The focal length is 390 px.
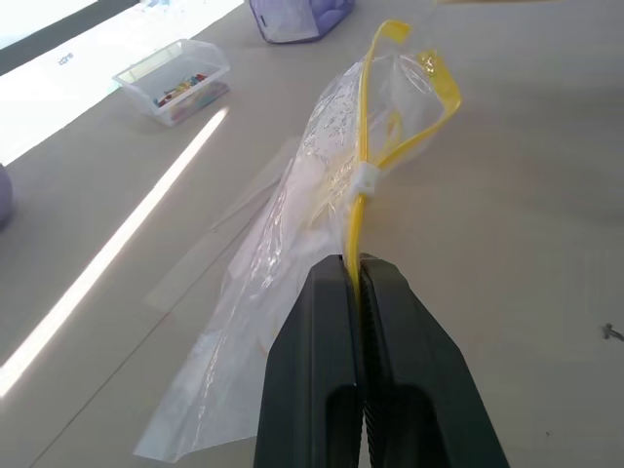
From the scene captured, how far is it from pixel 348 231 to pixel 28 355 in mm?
260

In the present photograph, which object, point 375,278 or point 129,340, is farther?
point 129,340

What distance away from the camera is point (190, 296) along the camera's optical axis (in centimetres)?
23.9

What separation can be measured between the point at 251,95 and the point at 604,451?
39.7 centimetres

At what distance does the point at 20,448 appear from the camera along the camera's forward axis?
20.2cm

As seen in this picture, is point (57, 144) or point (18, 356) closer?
point (18, 356)

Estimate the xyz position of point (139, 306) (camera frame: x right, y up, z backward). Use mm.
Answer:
(-110, -44, -247)

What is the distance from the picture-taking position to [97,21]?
25.82 inches

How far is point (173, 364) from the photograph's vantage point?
0.685ft

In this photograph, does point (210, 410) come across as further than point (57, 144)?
No

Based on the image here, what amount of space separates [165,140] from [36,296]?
19.2 centimetres

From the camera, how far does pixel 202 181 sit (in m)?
0.32

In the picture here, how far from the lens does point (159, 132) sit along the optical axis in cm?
41.7

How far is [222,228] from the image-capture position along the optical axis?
27.3 cm

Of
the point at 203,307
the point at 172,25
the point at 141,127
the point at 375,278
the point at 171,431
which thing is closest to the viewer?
the point at 375,278

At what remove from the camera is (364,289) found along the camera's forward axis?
7.9 centimetres

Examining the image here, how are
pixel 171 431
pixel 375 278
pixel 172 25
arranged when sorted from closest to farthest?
1. pixel 375 278
2. pixel 171 431
3. pixel 172 25

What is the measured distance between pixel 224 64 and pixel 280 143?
6.19 inches

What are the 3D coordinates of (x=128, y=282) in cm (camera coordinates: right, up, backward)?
(-12.8, -3.0, -26.6)

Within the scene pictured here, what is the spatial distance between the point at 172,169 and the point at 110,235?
3.25 inches

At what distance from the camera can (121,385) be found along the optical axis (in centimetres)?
20.9

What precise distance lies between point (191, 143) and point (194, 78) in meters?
0.12

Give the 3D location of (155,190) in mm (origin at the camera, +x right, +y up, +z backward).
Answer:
(-137, 42, -337)
